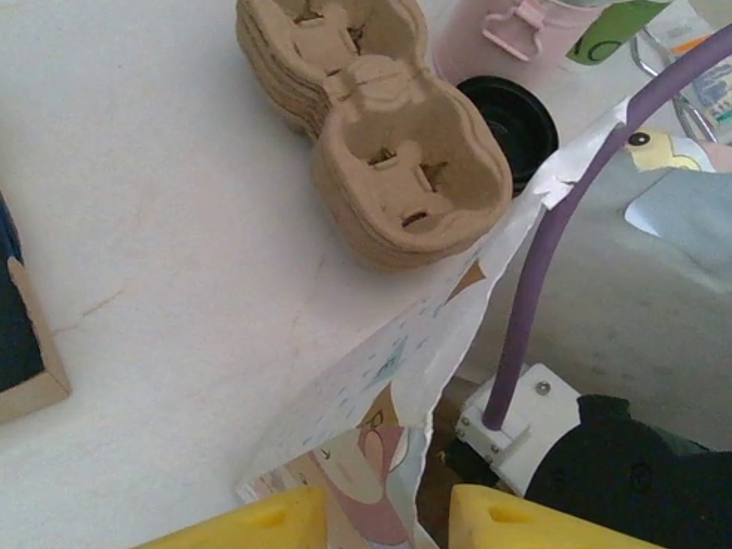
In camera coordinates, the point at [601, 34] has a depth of 19 inches.
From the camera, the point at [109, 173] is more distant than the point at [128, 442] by 2 inches.
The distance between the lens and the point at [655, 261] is 7 inches.
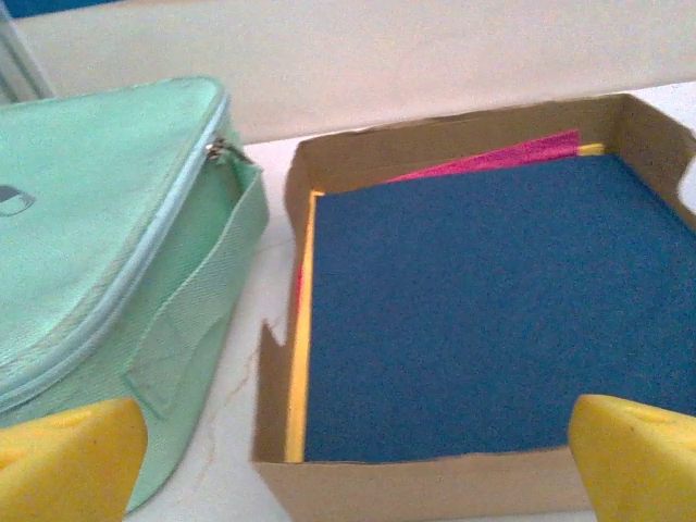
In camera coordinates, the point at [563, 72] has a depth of 16 inches.
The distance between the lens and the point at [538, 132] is 11 inches.
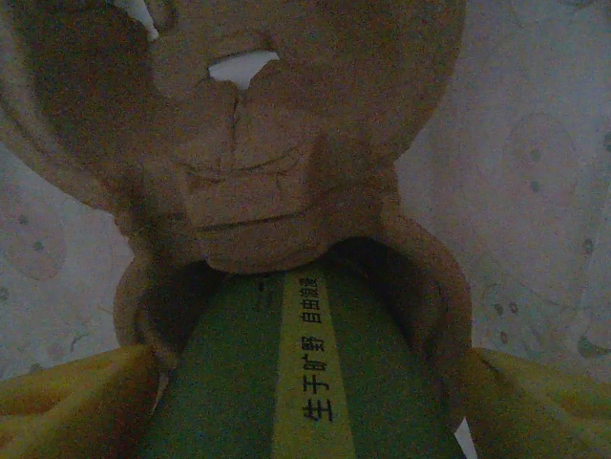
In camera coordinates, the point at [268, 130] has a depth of 4 inches.
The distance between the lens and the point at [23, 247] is 6 inches.
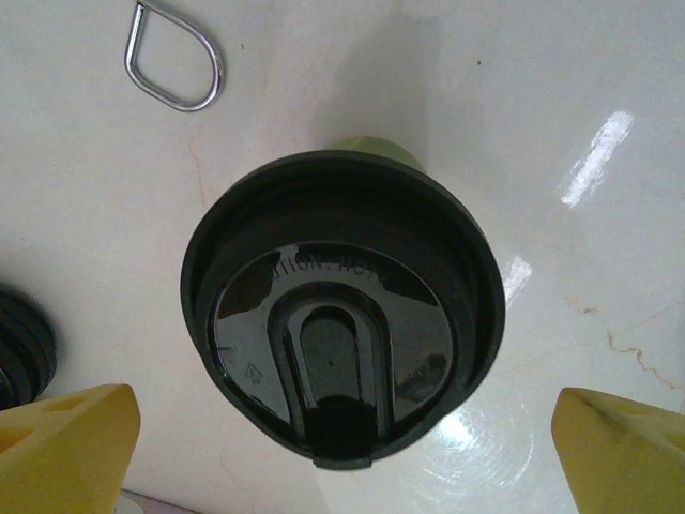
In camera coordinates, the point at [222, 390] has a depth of 5 inches.
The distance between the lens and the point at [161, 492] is 14 inches.
